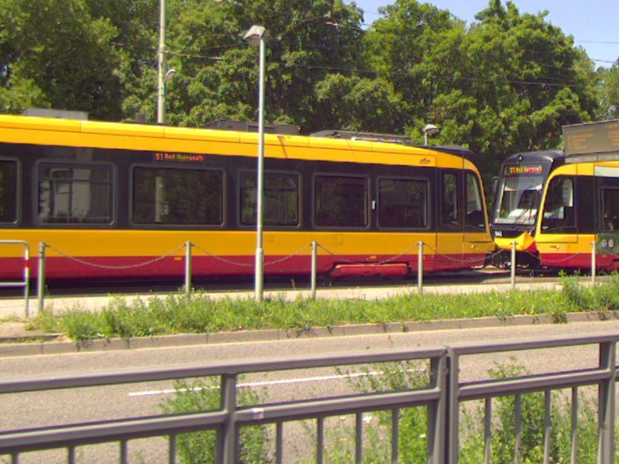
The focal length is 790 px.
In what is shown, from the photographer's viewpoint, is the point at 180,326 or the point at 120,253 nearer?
the point at 180,326

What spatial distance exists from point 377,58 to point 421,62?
286 centimetres

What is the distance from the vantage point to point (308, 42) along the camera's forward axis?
41.0 m

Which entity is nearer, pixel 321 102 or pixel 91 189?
pixel 91 189

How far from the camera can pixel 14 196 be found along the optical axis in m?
15.6

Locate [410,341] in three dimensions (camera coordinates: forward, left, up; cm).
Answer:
(1006, -129, -135)

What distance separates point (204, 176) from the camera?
19.6 meters

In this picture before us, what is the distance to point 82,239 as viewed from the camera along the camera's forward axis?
16124mm

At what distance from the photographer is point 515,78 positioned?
5676 cm

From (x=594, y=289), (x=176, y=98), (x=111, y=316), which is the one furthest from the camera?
(x=176, y=98)

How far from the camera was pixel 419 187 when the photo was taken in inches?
770

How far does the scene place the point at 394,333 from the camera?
1077cm

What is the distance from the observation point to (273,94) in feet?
161

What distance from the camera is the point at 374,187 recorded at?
61.6 feet

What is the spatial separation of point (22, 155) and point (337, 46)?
97.8 ft

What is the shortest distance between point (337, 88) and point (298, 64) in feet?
30.0

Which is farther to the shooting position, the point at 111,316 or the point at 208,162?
the point at 208,162

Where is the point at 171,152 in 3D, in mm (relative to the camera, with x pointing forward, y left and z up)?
(16897, 2870, 1620)

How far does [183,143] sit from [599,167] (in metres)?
12.0

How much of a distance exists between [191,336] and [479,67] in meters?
38.9

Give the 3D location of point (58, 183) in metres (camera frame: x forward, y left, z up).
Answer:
(18.34, 5.65, 1.07)

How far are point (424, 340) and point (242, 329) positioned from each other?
8.03ft

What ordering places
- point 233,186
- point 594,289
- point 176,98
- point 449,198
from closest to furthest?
point 594,289 → point 233,186 → point 449,198 → point 176,98
